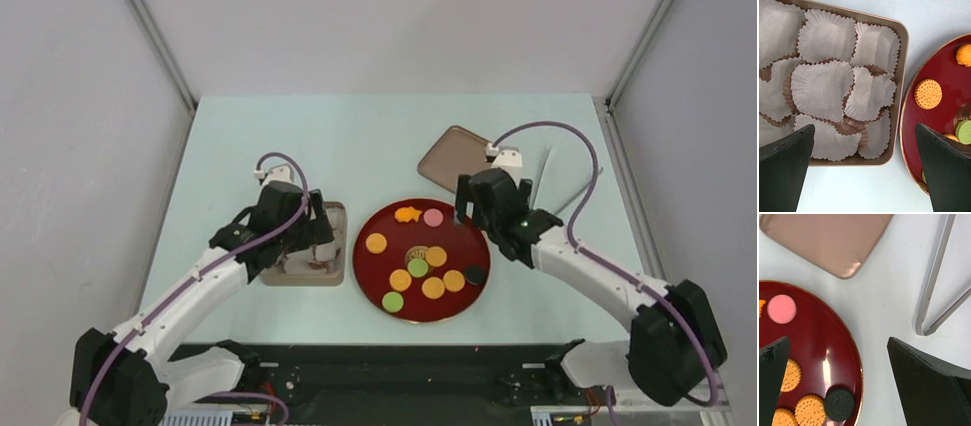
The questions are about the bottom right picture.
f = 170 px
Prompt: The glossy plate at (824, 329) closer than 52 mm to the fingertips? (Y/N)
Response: N

